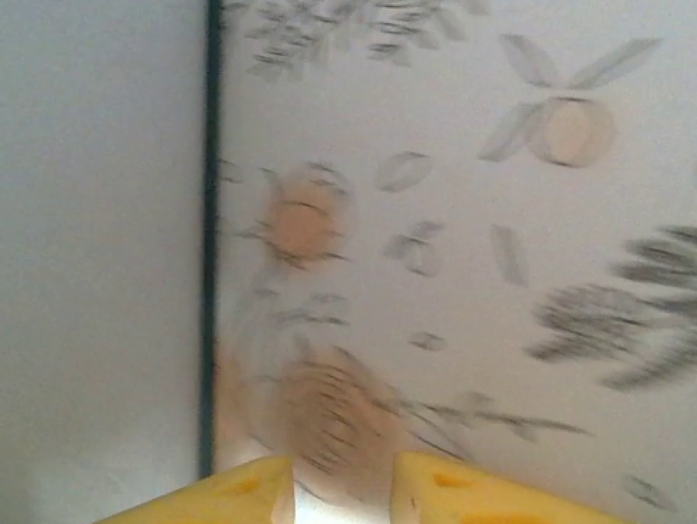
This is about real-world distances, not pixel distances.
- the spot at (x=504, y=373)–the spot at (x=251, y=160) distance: 2.4 inches
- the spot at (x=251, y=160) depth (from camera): 4.3 inches
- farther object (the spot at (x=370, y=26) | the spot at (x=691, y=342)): The spot at (x=370, y=26)
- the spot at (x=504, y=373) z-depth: 3.3 inches
